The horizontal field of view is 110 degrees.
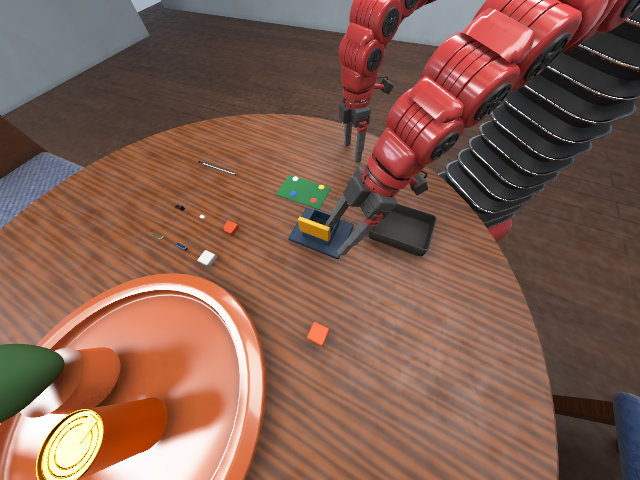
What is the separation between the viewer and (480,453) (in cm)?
34.4

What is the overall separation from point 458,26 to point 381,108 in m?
1.485

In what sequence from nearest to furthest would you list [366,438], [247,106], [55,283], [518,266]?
1. [366,438]
2. [55,283]
3. [518,266]
4. [247,106]

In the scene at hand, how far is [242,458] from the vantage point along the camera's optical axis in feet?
1.071

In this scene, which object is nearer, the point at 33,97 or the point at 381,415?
the point at 381,415

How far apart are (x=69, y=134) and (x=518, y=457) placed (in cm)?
338.8

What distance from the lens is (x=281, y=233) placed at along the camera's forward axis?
1.813 feet

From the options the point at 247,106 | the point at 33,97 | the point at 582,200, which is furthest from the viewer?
the point at 33,97

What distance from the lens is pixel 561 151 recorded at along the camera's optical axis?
0.767 meters

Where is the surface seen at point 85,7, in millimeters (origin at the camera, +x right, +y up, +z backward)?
(-2621, 2598, -2524)

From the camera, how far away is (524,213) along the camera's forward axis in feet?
4.794

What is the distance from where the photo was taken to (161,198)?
0.624 m

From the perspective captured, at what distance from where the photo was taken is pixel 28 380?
26.7 centimetres

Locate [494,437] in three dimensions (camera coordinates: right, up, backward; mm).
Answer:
(272, -308, -353)

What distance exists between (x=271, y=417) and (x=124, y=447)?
0.192 metres

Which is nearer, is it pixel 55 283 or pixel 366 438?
pixel 366 438

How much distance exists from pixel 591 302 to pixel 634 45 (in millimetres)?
1203

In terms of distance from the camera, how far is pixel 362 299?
0.466 meters

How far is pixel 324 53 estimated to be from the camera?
2.666m

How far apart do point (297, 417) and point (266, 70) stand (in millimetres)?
3114

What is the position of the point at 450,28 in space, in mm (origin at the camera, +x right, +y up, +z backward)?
(1435, 2325, -2483)

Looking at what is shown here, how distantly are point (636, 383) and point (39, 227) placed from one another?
2.277 m

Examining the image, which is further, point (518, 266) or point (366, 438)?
point (518, 266)
